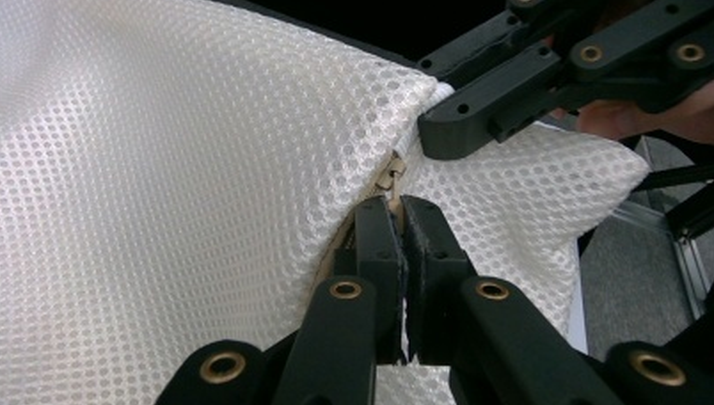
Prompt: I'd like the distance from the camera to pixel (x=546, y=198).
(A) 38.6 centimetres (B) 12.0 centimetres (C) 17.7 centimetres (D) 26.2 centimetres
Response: B

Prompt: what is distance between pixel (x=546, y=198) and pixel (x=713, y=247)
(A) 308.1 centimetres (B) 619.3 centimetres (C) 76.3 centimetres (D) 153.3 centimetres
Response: D

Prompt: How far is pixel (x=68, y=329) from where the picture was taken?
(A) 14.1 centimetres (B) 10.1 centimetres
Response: A

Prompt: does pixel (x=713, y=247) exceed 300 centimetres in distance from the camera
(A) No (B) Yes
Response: A

